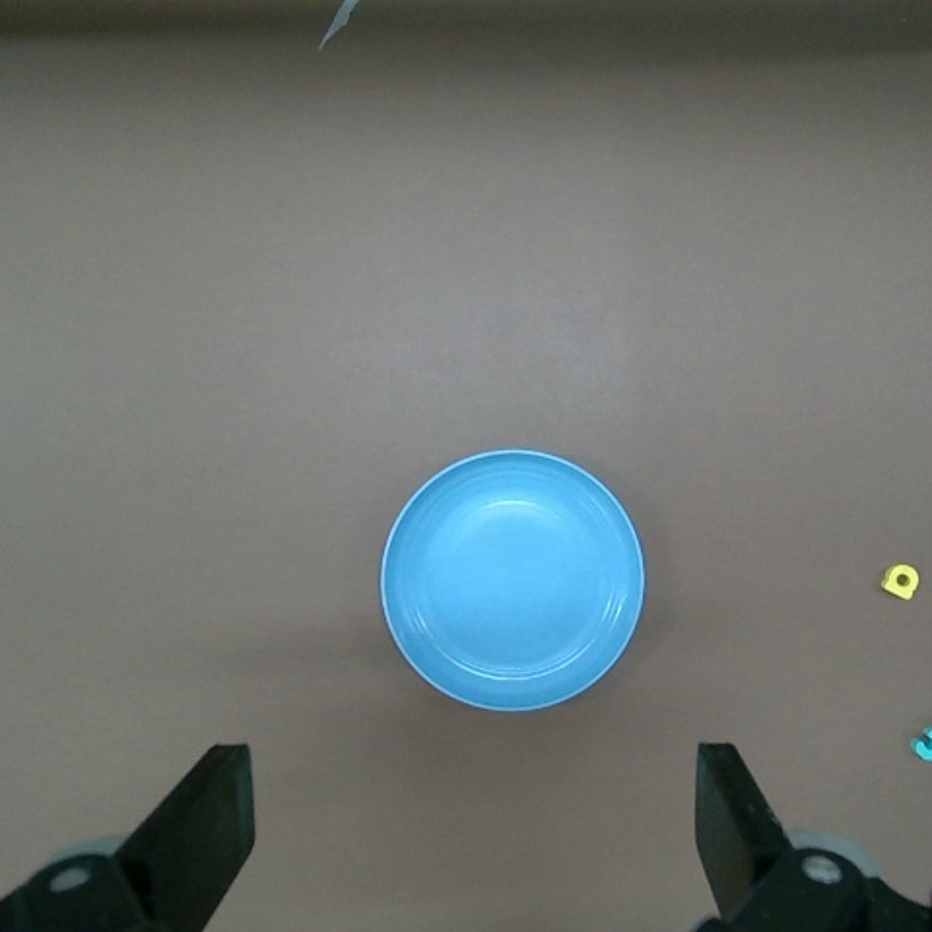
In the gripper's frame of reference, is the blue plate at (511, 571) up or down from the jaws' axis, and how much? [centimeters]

down 4.9 cm

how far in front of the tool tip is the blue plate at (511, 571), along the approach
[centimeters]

41.5 cm

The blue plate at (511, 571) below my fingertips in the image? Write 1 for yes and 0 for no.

0

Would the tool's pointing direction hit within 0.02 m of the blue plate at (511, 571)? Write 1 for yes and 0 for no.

0

